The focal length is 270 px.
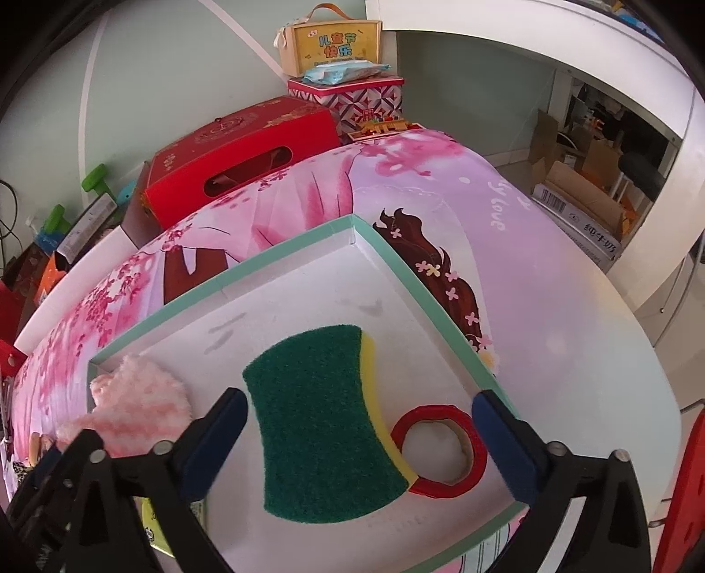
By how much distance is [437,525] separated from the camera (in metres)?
0.112

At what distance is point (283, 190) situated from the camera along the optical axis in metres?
0.275

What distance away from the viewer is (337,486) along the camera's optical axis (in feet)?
0.322

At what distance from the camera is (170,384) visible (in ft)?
0.520

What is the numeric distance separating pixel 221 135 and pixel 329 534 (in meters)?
0.527

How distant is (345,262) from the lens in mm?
211

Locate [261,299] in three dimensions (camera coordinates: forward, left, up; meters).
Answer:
(0.201, 0.074, 0.010)

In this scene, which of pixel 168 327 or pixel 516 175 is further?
pixel 516 175

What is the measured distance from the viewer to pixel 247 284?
0.200m

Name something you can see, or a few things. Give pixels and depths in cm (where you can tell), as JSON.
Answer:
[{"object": "green-and-yellow sponge", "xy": [322, 419], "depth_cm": 11.5}, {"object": "red tape ring", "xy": [441, 445]}, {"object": "fluffy pink-and-white cloth", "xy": [141, 397], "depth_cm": 13.3}, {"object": "red box", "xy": [238, 154], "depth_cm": 33.1}]

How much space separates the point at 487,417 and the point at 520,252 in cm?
17.2

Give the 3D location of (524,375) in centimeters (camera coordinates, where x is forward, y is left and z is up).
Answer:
(14.8, -10.8, -4.2)

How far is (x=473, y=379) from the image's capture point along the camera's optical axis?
0.465 ft

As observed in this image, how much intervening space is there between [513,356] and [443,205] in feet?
0.506

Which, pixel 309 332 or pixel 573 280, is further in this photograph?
pixel 573 280

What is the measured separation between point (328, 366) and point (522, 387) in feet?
0.403

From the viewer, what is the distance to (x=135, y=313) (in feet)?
0.695

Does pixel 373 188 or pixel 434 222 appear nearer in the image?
pixel 434 222
